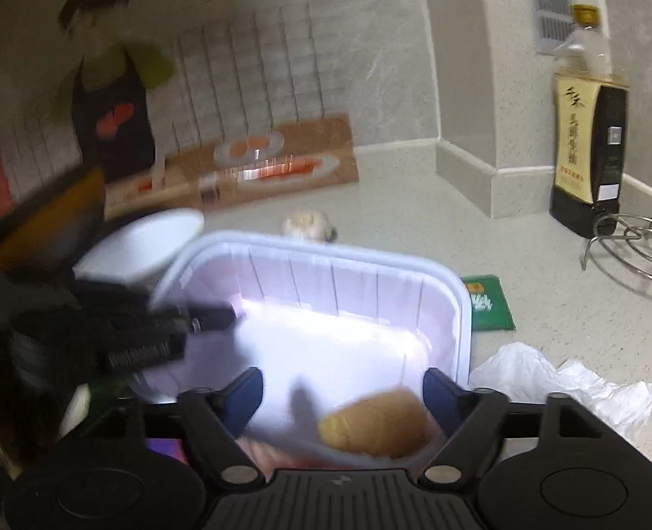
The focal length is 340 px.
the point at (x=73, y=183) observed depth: 271 mm.
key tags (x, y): No key tags visible.
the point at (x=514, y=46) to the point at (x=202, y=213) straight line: 536 mm.
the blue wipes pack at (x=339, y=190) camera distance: Not in this picture.
